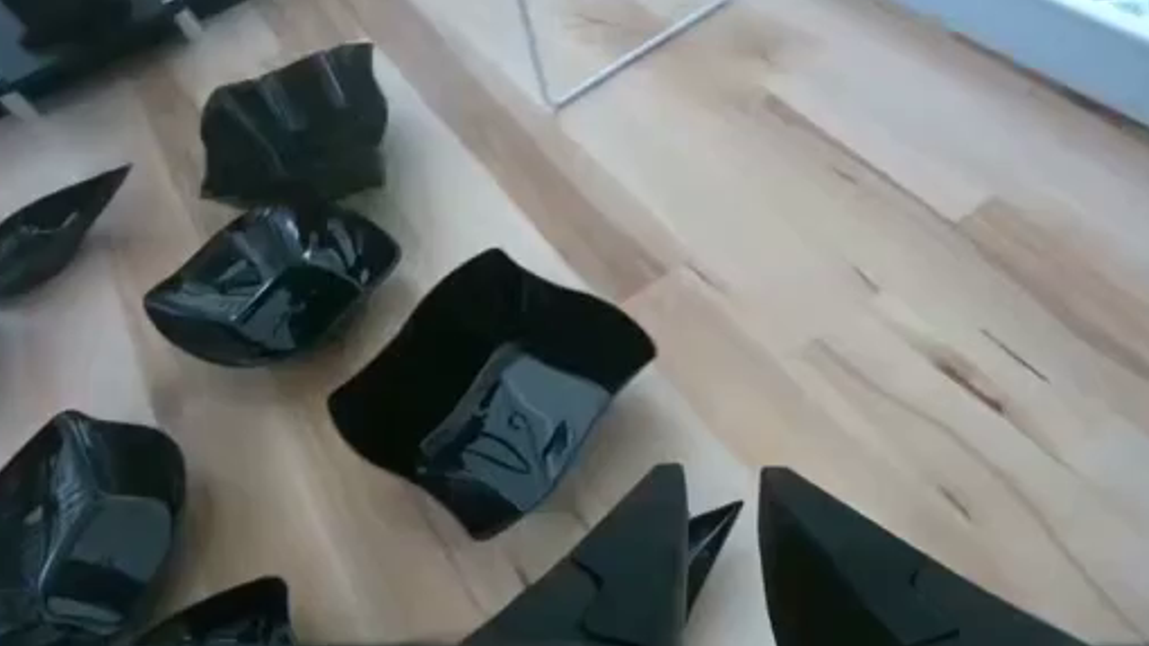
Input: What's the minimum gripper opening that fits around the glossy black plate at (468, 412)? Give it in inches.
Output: 3.0
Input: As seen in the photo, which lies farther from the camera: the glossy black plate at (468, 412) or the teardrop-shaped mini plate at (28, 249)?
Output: teardrop-shaped mini plate
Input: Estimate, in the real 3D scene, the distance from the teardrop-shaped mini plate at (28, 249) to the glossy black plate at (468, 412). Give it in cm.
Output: 25.0
